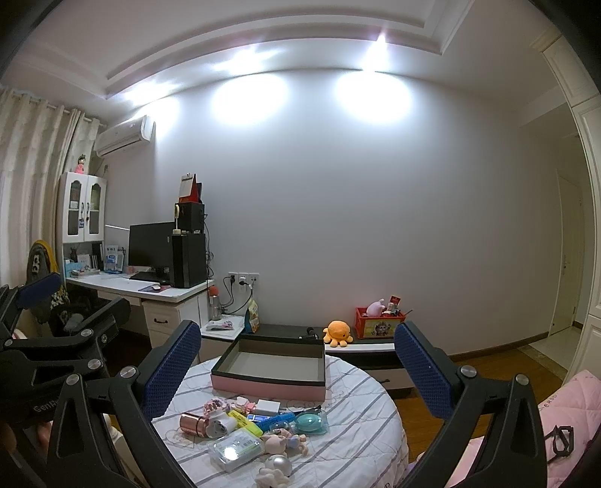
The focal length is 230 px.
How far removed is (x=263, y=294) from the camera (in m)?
1.709

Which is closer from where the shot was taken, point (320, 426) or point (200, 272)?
point (320, 426)

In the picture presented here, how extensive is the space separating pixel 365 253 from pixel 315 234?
385mm

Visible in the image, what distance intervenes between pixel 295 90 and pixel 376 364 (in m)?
2.137

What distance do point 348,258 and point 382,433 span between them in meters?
1.351

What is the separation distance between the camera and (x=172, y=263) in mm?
1404

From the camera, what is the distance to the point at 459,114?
55.27 inches

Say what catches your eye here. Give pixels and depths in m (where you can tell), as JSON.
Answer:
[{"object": "white charger", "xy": [268, 405], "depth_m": 0.422}, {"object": "rose-gold cylinder", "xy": [194, 423], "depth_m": 0.316}, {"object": "teal egg-shaped case", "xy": [311, 422], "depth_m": 0.363}, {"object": "yellow highlighter", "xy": [244, 419], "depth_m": 0.366}, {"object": "clear plastic case", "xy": [235, 449]}, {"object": "striped cloth", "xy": [361, 443], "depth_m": 0.313}]

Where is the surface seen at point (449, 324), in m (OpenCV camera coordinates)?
(1.289, 0.565, 1.574)

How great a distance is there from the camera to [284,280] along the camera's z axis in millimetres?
1683

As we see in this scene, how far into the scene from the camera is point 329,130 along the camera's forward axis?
5.126 ft

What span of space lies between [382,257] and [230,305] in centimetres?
120.5

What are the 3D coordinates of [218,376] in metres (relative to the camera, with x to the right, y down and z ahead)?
(-0.187, 0.288, 0.483)

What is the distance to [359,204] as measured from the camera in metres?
1.586

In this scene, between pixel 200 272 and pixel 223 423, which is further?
pixel 200 272

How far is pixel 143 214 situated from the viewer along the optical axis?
1778 mm

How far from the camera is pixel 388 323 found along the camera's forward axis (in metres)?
1.418
